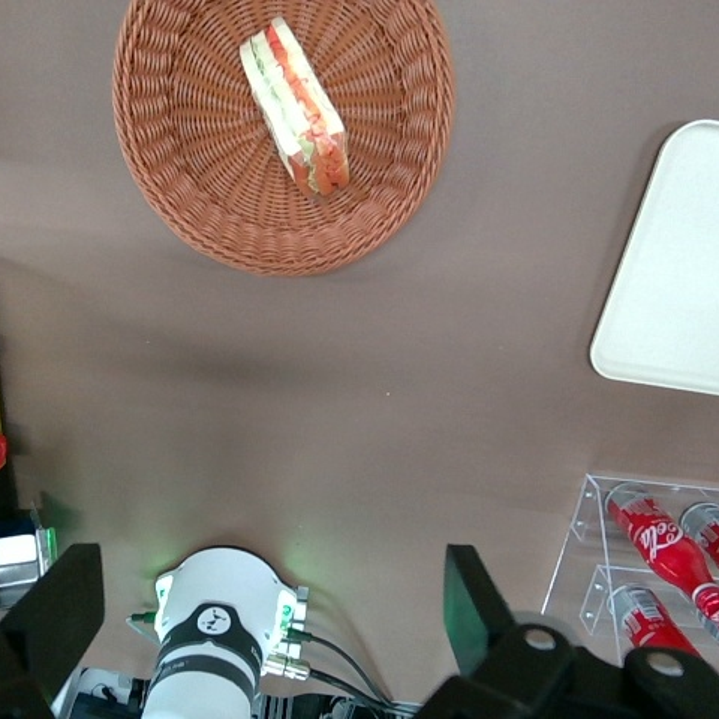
Under 20 cm from my fingertips to the sandwich at column 295, row 104? (Y/N) Answer: N.
